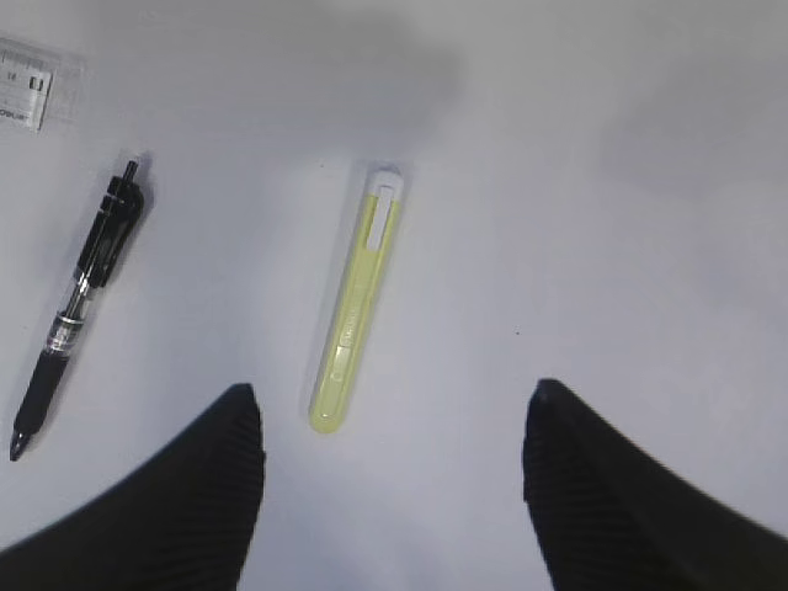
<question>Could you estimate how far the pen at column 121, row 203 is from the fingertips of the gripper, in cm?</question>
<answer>19.3 cm</answer>
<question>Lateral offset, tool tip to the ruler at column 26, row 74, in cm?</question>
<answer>14.8 cm left</answer>
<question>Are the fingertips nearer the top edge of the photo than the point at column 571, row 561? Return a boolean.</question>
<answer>True</answer>
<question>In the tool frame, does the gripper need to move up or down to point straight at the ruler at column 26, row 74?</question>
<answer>Up</answer>
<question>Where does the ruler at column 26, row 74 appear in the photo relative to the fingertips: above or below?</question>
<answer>Above</answer>
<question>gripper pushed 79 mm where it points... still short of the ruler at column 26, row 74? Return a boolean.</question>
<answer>True</answer>
